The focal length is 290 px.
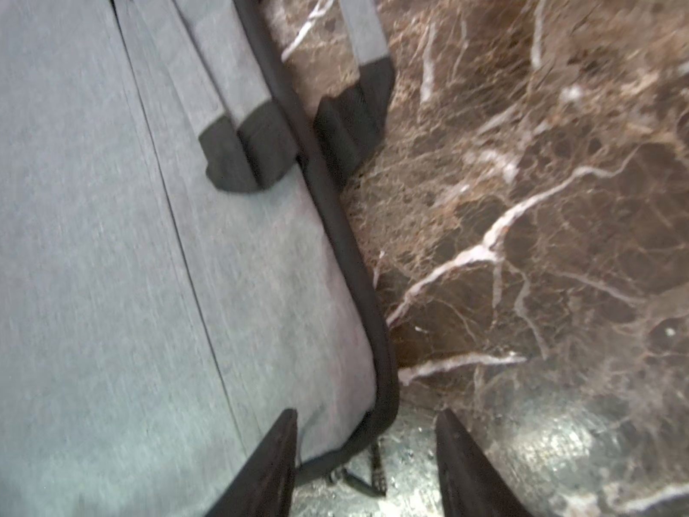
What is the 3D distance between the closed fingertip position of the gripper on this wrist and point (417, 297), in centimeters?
6.4

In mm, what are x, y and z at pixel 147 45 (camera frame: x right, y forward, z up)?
(-112, 175, 114)

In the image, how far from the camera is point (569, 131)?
127mm

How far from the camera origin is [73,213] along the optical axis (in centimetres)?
17.1

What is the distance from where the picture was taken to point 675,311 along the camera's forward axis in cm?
10.7

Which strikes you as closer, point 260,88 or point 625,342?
point 625,342

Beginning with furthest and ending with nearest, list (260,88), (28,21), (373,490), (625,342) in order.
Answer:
(28,21), (260,88), (373,490), (625,342)

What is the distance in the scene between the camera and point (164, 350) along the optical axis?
14.5 cm

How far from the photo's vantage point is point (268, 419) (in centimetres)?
14.8

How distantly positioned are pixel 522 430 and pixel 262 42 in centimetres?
22.3

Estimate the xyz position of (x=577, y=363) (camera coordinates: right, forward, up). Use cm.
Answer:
(9.9, 11.6, -4.2)

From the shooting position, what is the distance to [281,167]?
0.150 meters

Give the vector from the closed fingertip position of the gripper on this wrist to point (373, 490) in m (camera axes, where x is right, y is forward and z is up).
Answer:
(0.007, 0.043, -0.053)

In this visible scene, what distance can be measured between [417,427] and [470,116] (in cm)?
14.5

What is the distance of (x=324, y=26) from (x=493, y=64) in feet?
0.337

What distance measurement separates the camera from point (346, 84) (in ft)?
0.551

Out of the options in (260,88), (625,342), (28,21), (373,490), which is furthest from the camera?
(28,21)

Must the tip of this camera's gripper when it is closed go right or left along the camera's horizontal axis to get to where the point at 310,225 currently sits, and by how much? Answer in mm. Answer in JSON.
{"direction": "left", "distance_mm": 24}

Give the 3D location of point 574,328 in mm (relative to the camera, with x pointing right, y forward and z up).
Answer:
(99, 118, -28)

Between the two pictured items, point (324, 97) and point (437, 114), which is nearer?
point (437, 114)

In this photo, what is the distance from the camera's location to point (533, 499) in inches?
4.56

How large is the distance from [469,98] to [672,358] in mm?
137

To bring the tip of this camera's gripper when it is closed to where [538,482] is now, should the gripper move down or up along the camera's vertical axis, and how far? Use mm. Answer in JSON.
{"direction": "down", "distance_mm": 37}

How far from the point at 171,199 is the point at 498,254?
0.165 m

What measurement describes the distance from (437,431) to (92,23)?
27.3cm

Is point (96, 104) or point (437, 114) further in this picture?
point (96, 104)

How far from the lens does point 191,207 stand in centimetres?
15.4
